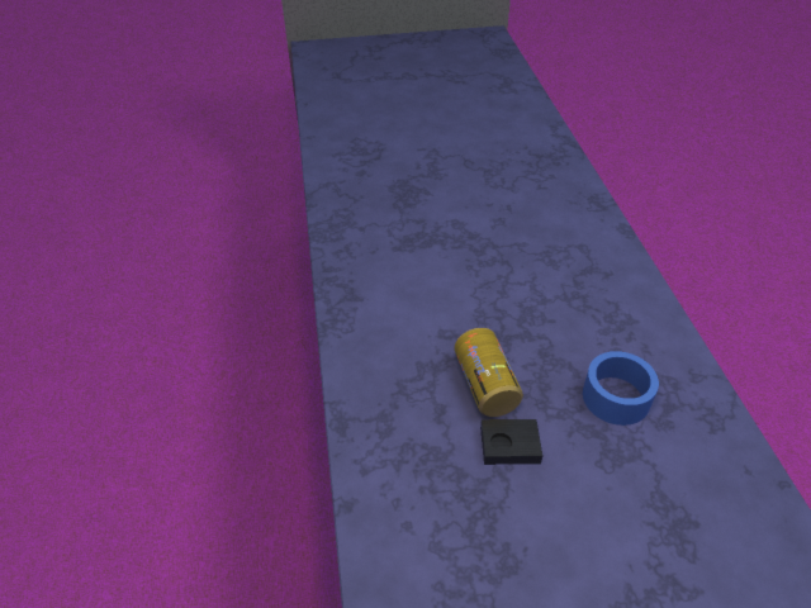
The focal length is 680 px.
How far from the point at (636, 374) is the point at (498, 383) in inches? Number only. 9
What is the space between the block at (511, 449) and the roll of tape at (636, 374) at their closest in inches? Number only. 3
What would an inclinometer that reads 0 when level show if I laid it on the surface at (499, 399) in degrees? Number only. 89
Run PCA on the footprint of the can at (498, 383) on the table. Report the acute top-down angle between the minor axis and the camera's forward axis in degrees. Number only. 75
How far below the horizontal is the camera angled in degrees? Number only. 45
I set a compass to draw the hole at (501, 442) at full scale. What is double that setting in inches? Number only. 1
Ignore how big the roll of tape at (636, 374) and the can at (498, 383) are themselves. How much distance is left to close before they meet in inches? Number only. 4
